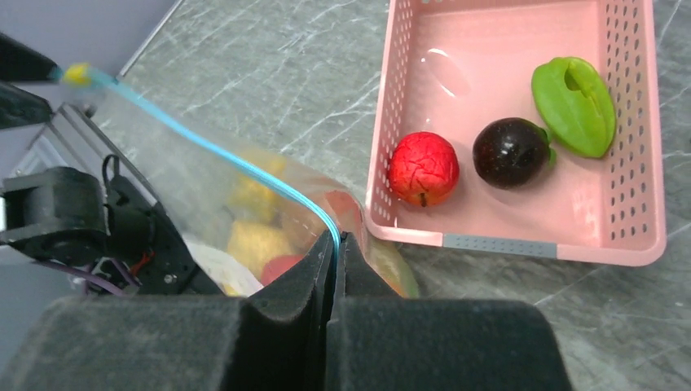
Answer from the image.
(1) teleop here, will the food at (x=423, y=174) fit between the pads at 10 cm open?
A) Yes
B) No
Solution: A) Yes
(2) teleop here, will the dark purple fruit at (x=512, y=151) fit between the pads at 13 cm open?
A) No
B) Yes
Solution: B) Yes
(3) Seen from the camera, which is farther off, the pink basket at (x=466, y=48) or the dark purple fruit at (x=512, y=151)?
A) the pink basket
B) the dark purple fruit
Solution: A) the pink basket
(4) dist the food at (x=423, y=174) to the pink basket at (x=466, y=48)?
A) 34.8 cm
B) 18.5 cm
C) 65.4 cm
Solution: B) 18.5 cm
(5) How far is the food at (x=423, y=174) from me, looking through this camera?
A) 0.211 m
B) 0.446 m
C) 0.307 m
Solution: C) 0.307 m
